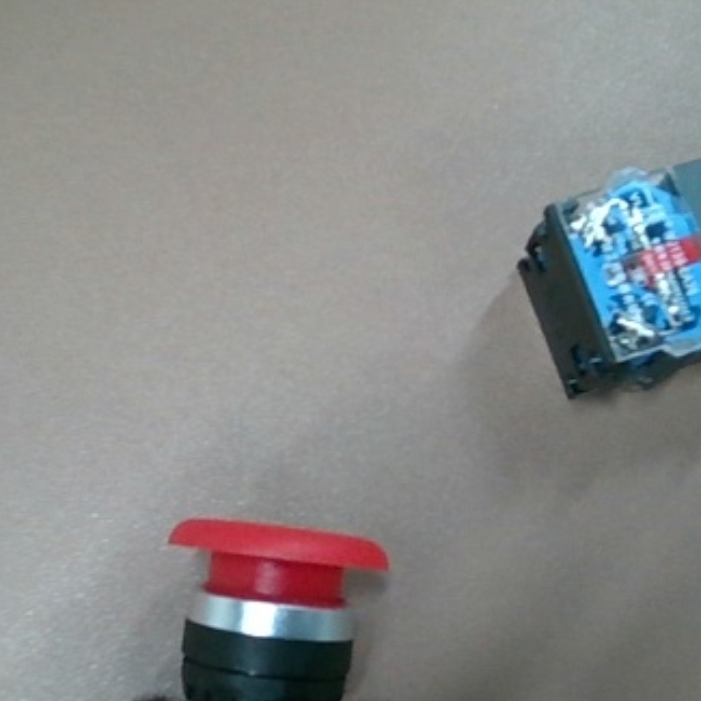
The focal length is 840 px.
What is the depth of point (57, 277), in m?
0.18
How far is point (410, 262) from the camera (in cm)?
18.3
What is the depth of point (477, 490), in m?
0.17
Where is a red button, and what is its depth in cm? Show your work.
Position in the image: (275, 546)
Edges: (272, 600), (281, 527)
Size in the image = sqrt((281 - 272)^2 + (600 - 527)^2) = 74 px
True size: about 1.2 cm
Depth = focal length * true size / size in the image = 840 * 1.2 / 74 = 13.6 cm
